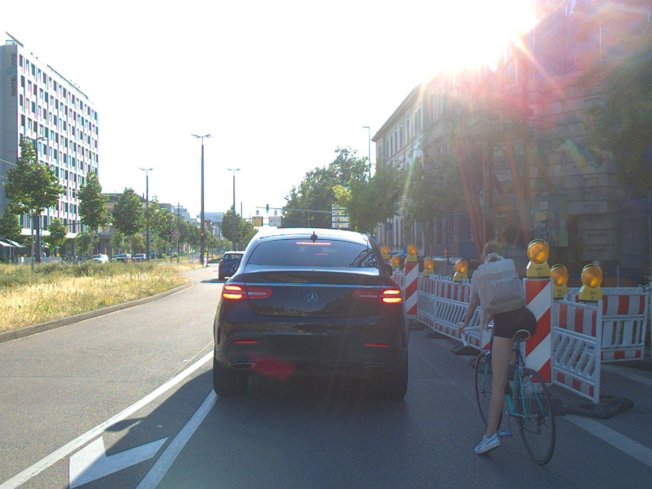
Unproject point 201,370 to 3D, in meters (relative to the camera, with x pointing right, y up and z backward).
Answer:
(-1.57, -1.51, -9.39)

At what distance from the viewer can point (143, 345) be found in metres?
11.8

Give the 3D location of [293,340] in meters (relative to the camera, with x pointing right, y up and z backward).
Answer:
(-0.31, -0.86, -6.98)

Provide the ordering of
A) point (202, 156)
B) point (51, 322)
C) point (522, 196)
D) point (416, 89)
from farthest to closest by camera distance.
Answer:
point (202, 156) > point (416, 89) > point (522, 196) > point (51, 322)

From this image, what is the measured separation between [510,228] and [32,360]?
9.93 meters

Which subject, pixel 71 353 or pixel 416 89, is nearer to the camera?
pixel 71 353

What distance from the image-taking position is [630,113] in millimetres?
11898

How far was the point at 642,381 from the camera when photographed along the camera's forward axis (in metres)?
9.08

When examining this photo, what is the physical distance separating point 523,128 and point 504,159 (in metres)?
2.71

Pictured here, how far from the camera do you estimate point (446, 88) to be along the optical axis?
4471 centimetres

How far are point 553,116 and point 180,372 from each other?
11.3m

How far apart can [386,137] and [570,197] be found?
176 ft

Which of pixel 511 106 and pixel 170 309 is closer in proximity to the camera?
pixel 511 106

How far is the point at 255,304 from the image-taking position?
6822 mm

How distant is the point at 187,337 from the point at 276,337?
6.33 metres

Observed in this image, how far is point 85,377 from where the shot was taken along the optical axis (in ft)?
28.8

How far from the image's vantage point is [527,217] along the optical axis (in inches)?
595

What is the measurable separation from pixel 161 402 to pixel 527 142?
33.6 feet

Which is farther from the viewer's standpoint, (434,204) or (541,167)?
(434,204)

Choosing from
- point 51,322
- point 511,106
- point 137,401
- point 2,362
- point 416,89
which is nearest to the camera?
point 137,401

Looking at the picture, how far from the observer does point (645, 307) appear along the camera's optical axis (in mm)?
10237

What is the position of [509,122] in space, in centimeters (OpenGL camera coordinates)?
(404, 255, -1644)

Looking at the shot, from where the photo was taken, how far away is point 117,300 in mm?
19844
